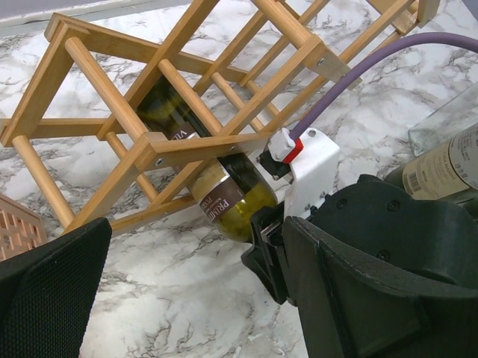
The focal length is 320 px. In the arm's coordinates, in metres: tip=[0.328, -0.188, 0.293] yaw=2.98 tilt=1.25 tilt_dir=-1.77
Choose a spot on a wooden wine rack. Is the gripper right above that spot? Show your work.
Wooden wine rack: at (75, 37)
Going straight down, the gripper lands at: (180, 278)
Offset right in the image ≈ -0.087 m
Offset up in the image ≈ 0.146 m
Image right, in the arm's axes = (cos(yaw), sin(yaw)) = (cos(2.98), sin(2.98)) = (-0.987, 0.161)
Image up, in the arm's axes = (-sin(yaw), cos(yaw)) = (-0.161, -0.987)
Move = offset right × image right + offset up × image up = -0.087 × (-0.987, 0.161) + 0.146 × (-0.161, -0.987) = (0.062, -0.158) m
New position = tip + move = (0.328, -0.188) + (0.062, -0.158) = (0.390, -0.346) m
Distance to move = √(0.062² + (-0.158)²) = 0.170 m
Lined up (within 0.02 m)? 0.170 ≥ 0.02, so no
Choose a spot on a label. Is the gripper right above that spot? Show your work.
Label: at (225, 195)
Going straight down, the gripper lands at: (180, 278)
Offset right in the image ≈ 0.036 m
Offset up in the image ≈ 0.061 m
Image right, in the arm's axes = (cos(yaw), sin(yaw)) = (cos(2.98), sin(2.98)) = (-0.987, 0.161)
Image up, in the arm's axes = (-sin(yaw), cos(yaw)) = (-0.161, -0.987)
Move = offset right × image right + offset up × image up = 0.036 × (-0.987, 0.161) + 0.061 × (-0.161, -0.987) = (-0.045, -0.054) m
New position = tip + move = (0.328, -0.188) + (-0.045, -0.054) = (0.283, -0.242) m
Distance to move = √((-0.045)² + (-0.054)²) = 0.070 m
Lined up (within 0.02 m)? 0.070 ≥ 0.02, so no
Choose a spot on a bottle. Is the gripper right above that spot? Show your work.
Bottle: at (476, 162)
Going straight down, the gripper lands at: (180, 278)
Offset right in the image ≈ 0.289 m
Offset up in the image ≈ 0.100 m
Image right, in the arm's axes = (cos(yaw), sin(yaw)) = (cos(2.98), sin(2.98)) = (-0.987, 0.161)
Image up, in the arm's axes = (-sin(yaw), cos(yaw)) = (-0.161, -0.987)
Move = offset right × image right + offset up × image up = 0.289 × (-0.987, 0.161) + 0.100 × (-0.161, -0.987) = (-0.301, -0.052) m
New position = tip + move = (0.328, -0.188) + (-0.301, -0.052) = (0.027, -0.240) m
Distance to move = √((-0.301)² + (-0.052)²) = 0.305 m
Lined up (within 0.02 m)? 0.305 ≥ 0.02, so no
